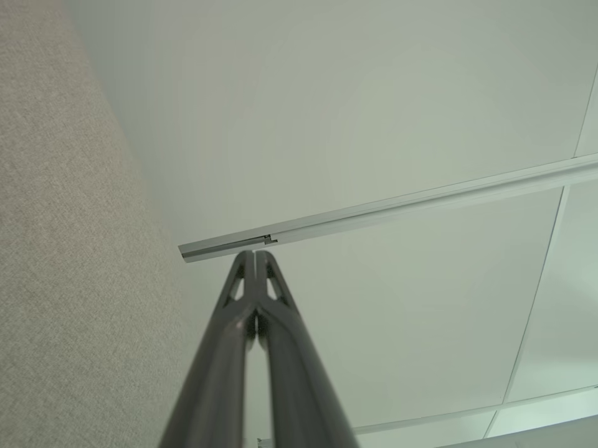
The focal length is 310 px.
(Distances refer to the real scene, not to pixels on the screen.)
the spot at pixel (75, 373) ↔ the spot at pixel (363, 40) distance: 0.693 m
the spot at pixel (311, 77) ↔ the spot at pixel (79, 391) distance: 0.636 m
the spot at pixel (156, 178) ↔ the spot at pixel (501, 287) distance: 1.068 m
distance camera to the spot at pixel (75, 373): 0.182 m
the spot at pixel (79, 391) z-depth: 0.181 m
the spot at pixel (156, 178) distance to camera: 0.673 m
